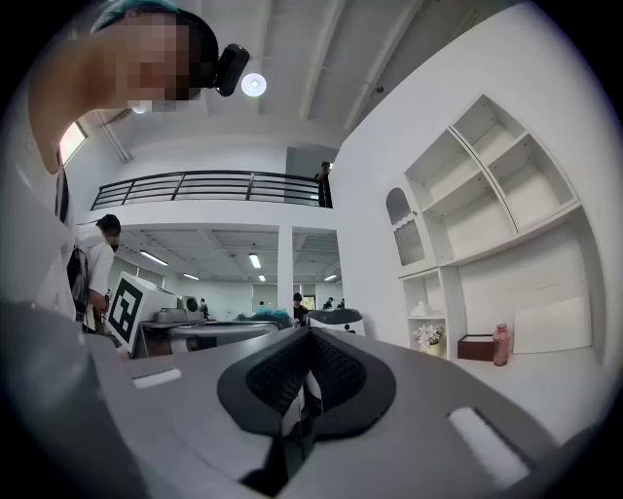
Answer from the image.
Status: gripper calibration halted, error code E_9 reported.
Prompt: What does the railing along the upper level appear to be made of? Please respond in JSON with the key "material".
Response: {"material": "metal"}

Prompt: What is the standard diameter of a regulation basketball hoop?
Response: A regulation basketball hoop has an inner diameter of 18 inches, or approximately 46 centimetres.

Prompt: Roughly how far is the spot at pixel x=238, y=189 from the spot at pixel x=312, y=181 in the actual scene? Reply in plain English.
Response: Approximately 5.3 feet.

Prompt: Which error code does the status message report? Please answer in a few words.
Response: Error code E_9

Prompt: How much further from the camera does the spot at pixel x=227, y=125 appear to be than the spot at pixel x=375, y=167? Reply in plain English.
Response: Around 4.8 feet deeper.

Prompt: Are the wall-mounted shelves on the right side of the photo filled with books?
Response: No, the wall-mounted shelves contain no books.

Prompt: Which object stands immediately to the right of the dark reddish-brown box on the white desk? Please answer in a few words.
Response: A pink bottle

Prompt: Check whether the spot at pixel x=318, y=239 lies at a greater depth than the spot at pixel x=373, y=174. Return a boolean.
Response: true

